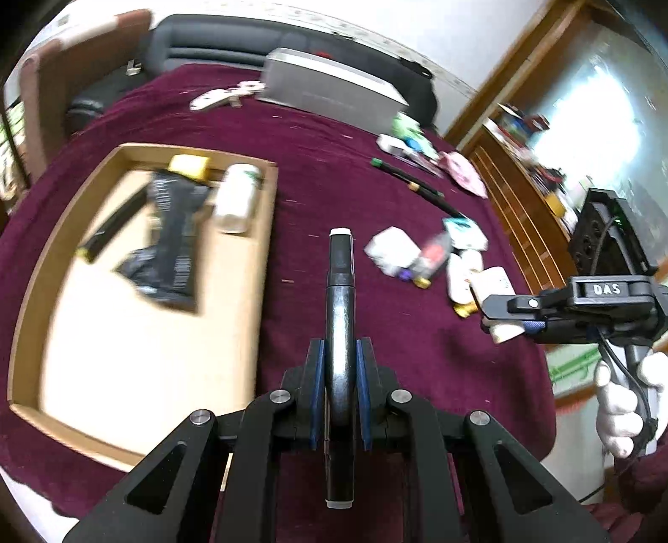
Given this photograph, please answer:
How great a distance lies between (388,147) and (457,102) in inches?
61.45

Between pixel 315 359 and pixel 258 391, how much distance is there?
11.0 cm

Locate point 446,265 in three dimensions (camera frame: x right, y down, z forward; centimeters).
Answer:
(16.3, -1.0, 35.2)

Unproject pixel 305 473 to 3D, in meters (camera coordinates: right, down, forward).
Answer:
(-0.023, 0.155, 0.154)

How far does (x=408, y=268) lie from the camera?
0.965ft

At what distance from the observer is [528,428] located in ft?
0.847

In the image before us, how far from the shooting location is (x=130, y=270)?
0.164m

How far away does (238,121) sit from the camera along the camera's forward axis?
1.180ft

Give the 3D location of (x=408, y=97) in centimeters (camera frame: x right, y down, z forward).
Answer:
(44.5, -106.2, 127.1)

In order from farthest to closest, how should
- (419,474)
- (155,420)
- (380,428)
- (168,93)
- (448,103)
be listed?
(448,103) → (168,93) → (155,420) → (380,428) → (419,474)

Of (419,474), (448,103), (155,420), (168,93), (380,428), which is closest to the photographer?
(419,474)

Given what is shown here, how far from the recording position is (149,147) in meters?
0.215

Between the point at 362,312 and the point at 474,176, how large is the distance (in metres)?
0.525

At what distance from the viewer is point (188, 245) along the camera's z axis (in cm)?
19.1

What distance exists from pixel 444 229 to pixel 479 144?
4.008 ft

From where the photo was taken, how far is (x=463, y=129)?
4.642 ft

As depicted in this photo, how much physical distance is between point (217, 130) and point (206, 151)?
131 millimetres

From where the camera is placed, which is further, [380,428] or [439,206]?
[439,206]

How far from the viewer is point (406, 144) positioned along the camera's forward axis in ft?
1.763

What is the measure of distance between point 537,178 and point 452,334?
106.0 centimetres

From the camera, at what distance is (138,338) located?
0.157 metres

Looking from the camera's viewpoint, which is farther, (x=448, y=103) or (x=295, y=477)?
(x=448, y=103)

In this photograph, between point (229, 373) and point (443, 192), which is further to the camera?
point (443, 192)
